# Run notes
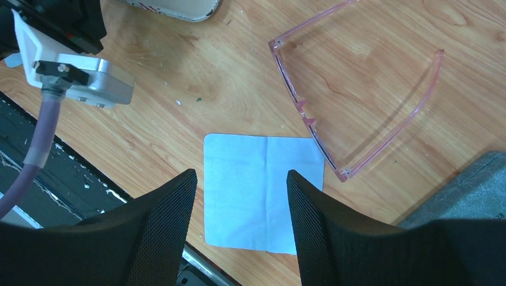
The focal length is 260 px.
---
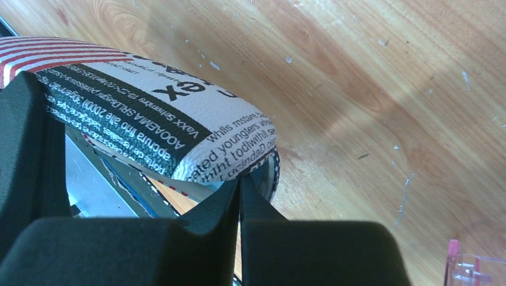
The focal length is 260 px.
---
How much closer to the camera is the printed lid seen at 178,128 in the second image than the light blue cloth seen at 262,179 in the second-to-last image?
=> 8.2 inches
